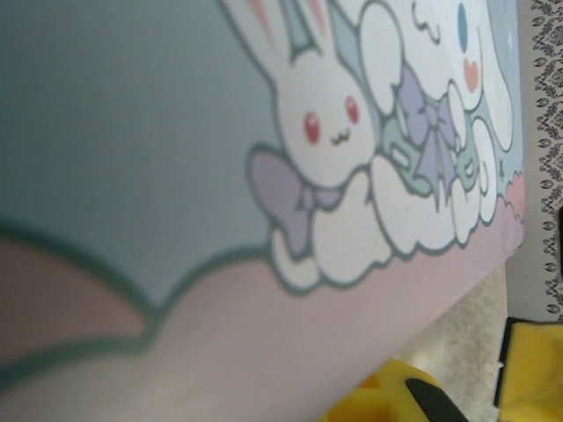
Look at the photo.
If you measured straight from the spot at (540, 151) to the spot at (518, 381) with a ruler, what would you get? In inches, please.
Answer: ~20.5 inches
Along the viewing direction, how far away is the spot at (540, 151)? In inches, please.
Answer: I'd say 19.6 inches.
Tell me which of the spot at (529, 300) and the spot at (518, 381) sits nearer to the lens.
Answer: The spot at (518, 381), I think.
Depth to the spot at (500, 331), please. In inches, please.
Answer: 16.7 inches or so.
Measure how far the spot at (552, 311) and the spot at (529, 300) are from each other. In inches, please.
Answer: About 1.1 inches.
Estimate the real-world distance between the spot at (541, 41) and the spot at (500, 331). In inches, please.
Answer: Around 16.4 inches.
Find the distance between the spot at (523, 41) and the camera. In inches, please.
Answer: Maybe 20.1 inches.
how far away is the spot at (552, 311) from the camera in this shot
In inches, please.
Answer: I'd say 19.2 inches.
